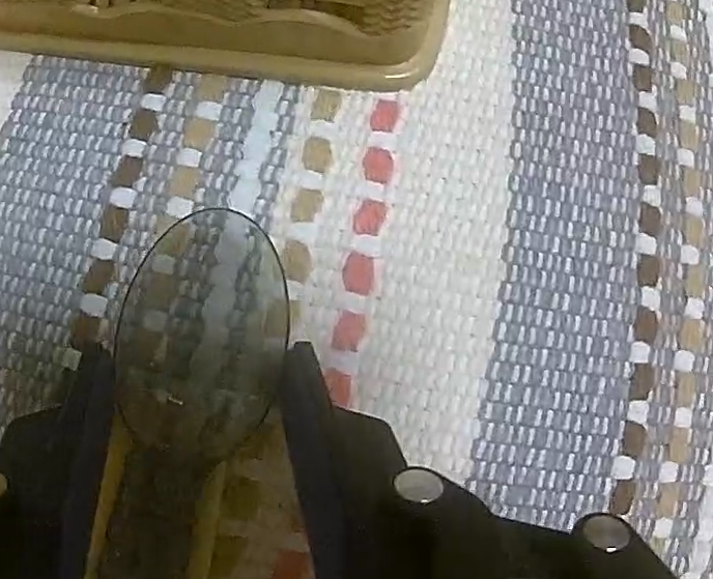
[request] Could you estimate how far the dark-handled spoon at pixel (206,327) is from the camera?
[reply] 13.4 cm
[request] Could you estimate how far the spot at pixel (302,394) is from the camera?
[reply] 10.7 cm
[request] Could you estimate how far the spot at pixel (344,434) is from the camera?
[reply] 9.4 cm
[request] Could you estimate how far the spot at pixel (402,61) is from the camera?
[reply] 14.3 cm
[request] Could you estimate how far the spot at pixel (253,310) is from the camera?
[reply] 13.5 cm
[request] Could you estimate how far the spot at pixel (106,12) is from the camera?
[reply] 12.9 cm
